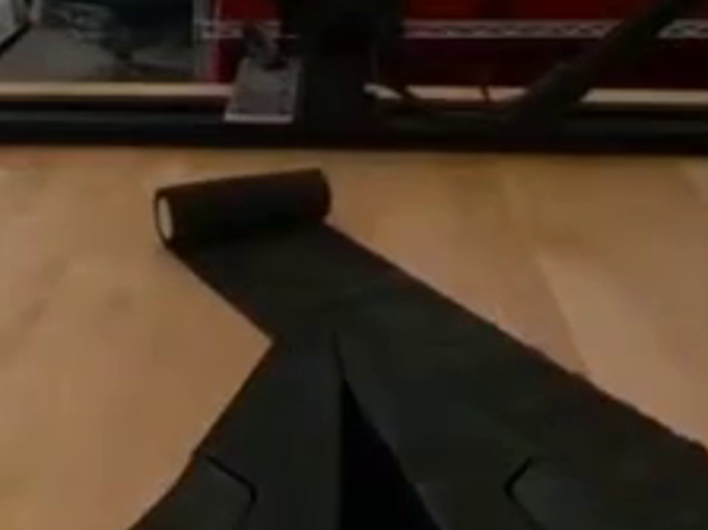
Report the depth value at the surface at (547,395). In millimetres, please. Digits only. 467
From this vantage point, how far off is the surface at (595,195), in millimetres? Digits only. 708
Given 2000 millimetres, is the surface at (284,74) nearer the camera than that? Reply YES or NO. YES
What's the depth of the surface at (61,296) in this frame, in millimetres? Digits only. 540
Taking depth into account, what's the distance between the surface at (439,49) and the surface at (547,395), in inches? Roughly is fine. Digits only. 70
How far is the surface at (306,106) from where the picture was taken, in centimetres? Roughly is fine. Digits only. 77
